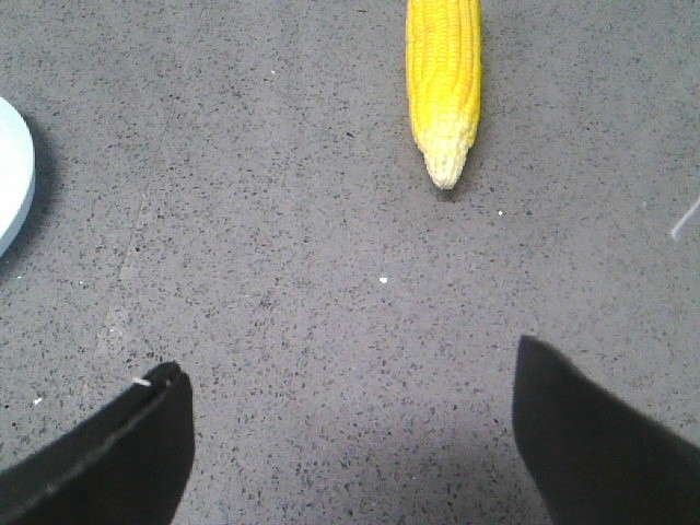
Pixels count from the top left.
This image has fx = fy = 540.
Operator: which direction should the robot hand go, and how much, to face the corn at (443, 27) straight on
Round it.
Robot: The move is 6cm to the right and 8cm up.
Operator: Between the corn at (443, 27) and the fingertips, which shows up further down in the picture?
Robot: The fingertips are further down in the picture.
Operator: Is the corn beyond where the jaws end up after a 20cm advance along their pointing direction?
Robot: Yes.
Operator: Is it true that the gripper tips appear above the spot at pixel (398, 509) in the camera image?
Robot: Yes.
